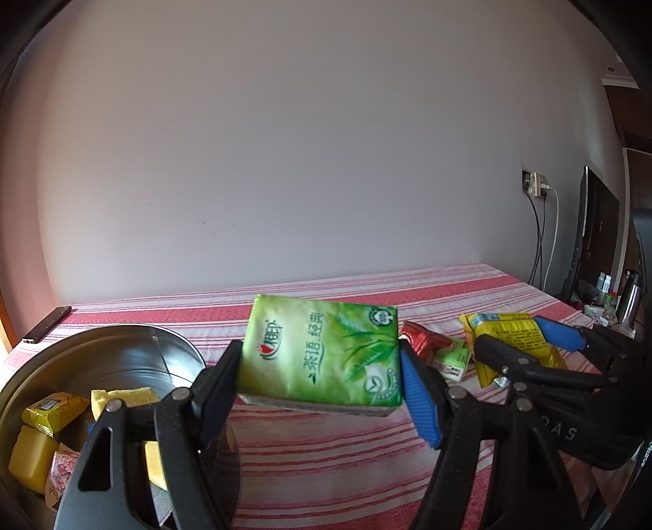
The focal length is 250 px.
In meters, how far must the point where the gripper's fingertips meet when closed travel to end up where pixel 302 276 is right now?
0.382

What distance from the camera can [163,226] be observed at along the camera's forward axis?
417mm

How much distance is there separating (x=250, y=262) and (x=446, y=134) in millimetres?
534

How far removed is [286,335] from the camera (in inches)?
4.18

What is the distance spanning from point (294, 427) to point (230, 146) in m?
0.451

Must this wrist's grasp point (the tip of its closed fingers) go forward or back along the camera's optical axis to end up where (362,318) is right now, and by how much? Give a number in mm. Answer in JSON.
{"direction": "back", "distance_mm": 19}

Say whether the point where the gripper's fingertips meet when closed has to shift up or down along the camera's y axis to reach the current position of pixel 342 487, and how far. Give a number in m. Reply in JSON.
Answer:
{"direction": "down", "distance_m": 0.108}

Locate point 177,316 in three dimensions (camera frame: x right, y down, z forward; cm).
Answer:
(-23.5, 6.3, 36.5)

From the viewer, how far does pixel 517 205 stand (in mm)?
568

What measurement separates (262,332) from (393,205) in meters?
0.465

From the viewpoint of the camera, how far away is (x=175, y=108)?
0.339 m

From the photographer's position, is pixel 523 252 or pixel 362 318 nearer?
pixel 362 318

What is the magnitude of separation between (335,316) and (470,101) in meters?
0.696

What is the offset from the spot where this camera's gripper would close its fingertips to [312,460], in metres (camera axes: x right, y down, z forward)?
(-0.004, 0.099, 0.018)

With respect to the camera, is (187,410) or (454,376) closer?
(187,410)

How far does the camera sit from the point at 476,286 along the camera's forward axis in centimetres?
44.1

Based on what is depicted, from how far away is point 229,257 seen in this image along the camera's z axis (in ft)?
1.535

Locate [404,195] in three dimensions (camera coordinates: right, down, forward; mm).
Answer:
(184, -180, 491)

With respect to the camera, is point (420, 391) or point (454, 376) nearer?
point (420, 391)

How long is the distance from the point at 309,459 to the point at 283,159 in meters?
0.453

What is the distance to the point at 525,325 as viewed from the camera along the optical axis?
0.459 feet

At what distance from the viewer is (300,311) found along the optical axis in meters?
0.114

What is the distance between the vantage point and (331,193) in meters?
0.463

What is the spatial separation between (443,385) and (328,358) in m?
0.047

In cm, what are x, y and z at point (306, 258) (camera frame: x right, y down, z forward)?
(-2.5, -4.2, 49.8)

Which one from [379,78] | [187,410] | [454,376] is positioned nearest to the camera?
[187,410]

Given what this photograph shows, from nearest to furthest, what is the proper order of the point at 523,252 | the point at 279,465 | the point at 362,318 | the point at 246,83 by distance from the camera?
the point at 362,318
the point at 279,465
the point at 246,83
the point at 523,252
